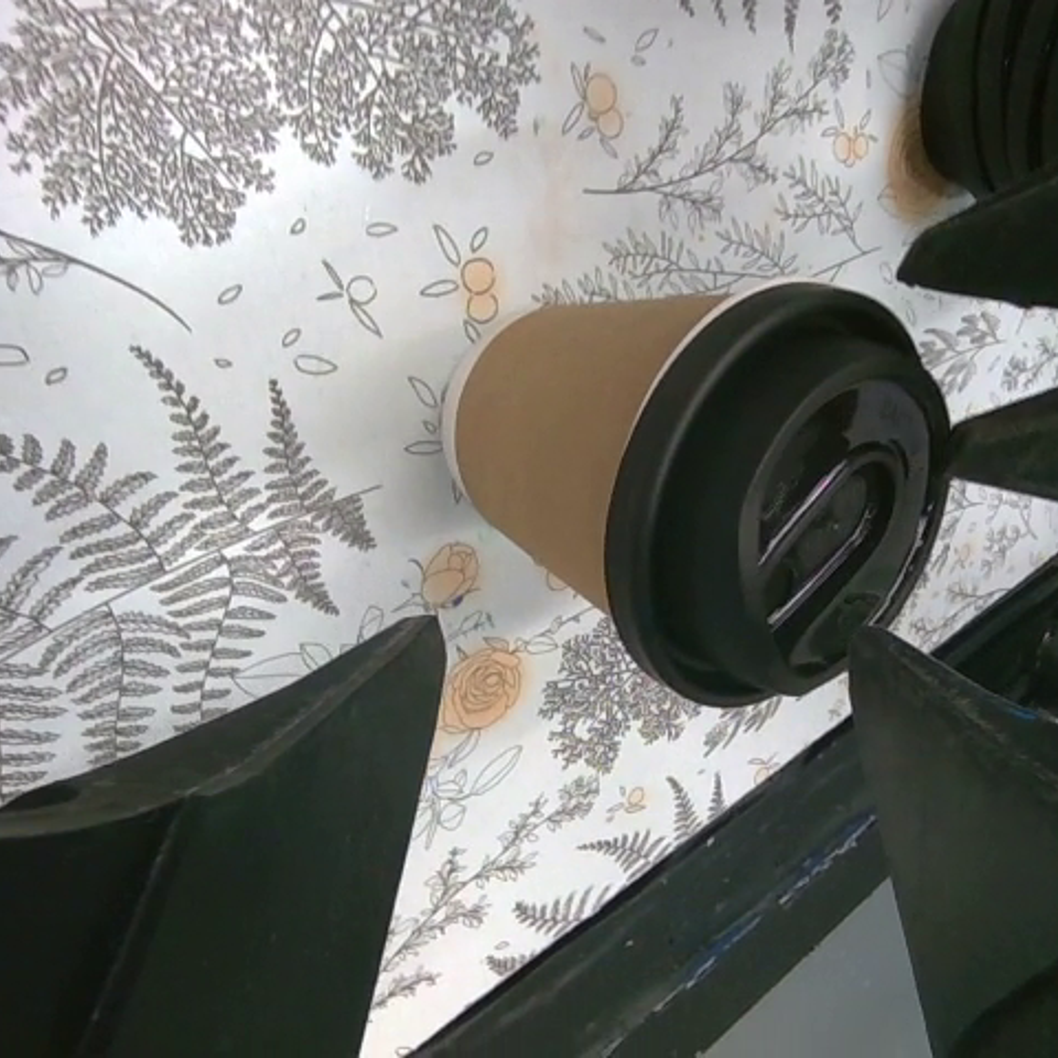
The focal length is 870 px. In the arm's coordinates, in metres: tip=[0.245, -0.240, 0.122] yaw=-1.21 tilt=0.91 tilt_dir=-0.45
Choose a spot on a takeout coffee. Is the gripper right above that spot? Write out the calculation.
Takeout coffee: at (708, 461)
Going straight down, the gripper lands at: (614, 628)
Error right in the image ~ 0.013 m
Error up in the image ~ 0.031 m
Image right, in the arm's axes = (cos(yaw), sin(yaw)) = (cos(-1.21), sin(-1.21)) = (0.353, -0.936)
Image up, in the arm's axes = (-sin(yaw), cos(yaw)) = (0.936, 0.353)
Move = error right * image right + error up * image up = 0.013 * (0.353, -0.936) + 0.031 * (0.936, 0.353) = (0.034, -0.001) m
New position = tip + move = (0.245, -0.240) + (0.034, -0.001) = (0.279, -0.241) m
Distance to move = sqrt(0.034**2 + (-0.001)**2) = 0.034 m
Lined up (within 0.02 m)? 0.034 >= 0.02, so no
